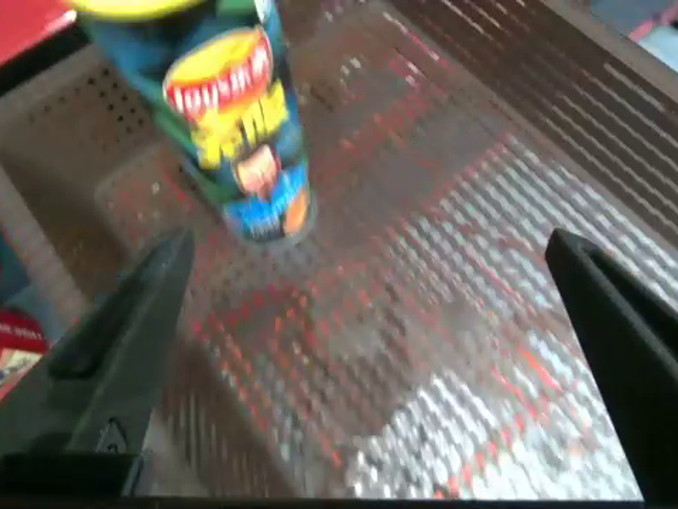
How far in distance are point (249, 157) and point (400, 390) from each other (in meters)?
0.187

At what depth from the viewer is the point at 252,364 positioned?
0.322 metres

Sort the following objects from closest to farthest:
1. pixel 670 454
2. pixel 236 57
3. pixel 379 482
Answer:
pixel 670 454
pixel 236 57
pixel 379 482

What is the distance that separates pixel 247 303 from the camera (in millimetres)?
335

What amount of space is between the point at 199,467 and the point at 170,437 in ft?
0.077

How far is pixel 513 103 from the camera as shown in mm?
355

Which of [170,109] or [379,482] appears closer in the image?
[170,109]

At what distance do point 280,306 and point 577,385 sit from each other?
212mm

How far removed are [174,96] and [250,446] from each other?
0.715ft

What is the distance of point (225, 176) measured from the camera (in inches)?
9.71

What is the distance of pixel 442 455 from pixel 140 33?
29.3 cm

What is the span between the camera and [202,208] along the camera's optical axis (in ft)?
1.150

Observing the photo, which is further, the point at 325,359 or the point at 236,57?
the point at 325,359

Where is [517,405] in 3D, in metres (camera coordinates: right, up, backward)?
(0.122, -0.103, -0.313)

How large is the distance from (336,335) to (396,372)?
1.91 inches

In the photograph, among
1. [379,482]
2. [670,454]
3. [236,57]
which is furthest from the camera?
[379,482]

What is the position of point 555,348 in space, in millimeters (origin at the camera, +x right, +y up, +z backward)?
(152, -66, -321)

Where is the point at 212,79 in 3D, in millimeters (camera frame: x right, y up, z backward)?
(-49, 68, -180)

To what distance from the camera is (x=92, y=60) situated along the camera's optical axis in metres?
0.302

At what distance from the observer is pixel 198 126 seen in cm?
20.3

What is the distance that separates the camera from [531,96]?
0.338 metres

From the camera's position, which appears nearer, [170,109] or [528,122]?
[170,109]

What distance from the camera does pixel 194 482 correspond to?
23.1cm
